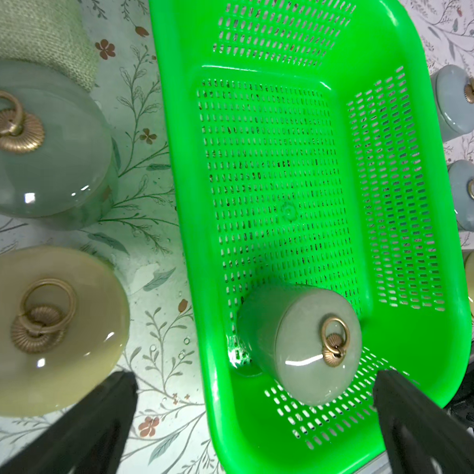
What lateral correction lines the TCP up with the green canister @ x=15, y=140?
12.0 centimeters left

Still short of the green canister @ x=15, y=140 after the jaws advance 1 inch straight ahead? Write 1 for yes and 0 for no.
1

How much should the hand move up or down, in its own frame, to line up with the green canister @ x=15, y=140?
6.8 centimeters up

